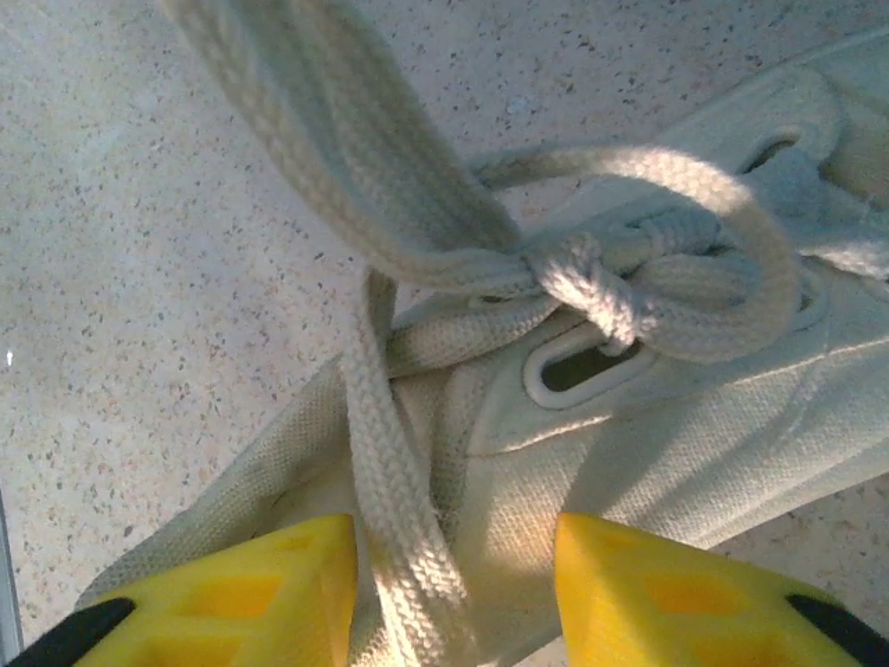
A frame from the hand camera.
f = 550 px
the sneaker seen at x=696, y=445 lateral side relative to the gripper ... right
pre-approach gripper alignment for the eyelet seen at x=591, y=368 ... 0.9in to the right, then 1.0in up
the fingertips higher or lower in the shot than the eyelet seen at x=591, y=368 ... lower
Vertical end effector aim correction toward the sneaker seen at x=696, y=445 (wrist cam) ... up
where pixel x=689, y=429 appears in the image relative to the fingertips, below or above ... above
